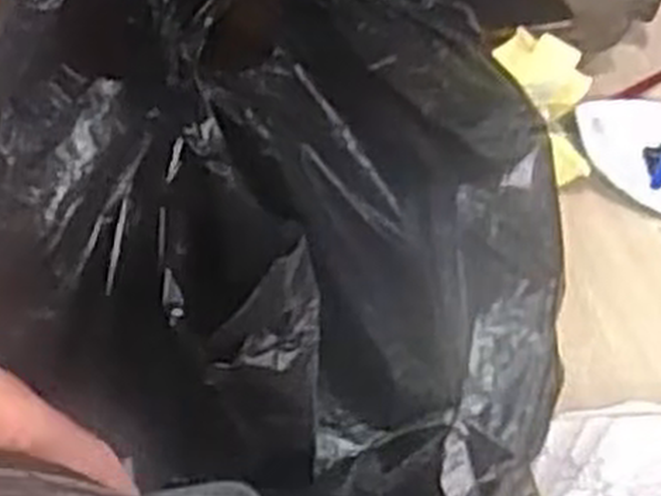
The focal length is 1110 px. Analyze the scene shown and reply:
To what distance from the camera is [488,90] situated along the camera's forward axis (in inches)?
20.18

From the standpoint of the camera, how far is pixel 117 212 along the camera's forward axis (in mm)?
433

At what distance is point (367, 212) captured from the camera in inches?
19.49

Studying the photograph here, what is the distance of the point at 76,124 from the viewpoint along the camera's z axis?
1.324 feet

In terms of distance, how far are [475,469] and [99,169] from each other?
0.830 ft

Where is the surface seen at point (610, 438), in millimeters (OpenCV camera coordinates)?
(164, 113, 691)

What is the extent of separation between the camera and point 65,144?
1.330 feet

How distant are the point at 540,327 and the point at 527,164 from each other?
8.3 cm

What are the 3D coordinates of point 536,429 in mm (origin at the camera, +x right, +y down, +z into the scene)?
(102, 92, 583)

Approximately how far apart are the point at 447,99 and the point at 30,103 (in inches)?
7.90

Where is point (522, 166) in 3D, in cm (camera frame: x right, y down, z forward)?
(9.5, -4.1, 57.7)

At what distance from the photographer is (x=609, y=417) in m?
0.703

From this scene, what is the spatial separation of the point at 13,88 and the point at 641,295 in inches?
20.08

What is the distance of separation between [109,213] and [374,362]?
0.153 metres

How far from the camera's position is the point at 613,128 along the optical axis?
831 millimetres

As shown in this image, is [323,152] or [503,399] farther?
[503,399]

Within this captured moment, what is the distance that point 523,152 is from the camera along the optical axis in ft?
1.832

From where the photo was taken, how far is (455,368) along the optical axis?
0.565 metres

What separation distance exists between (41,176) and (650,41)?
655 mm
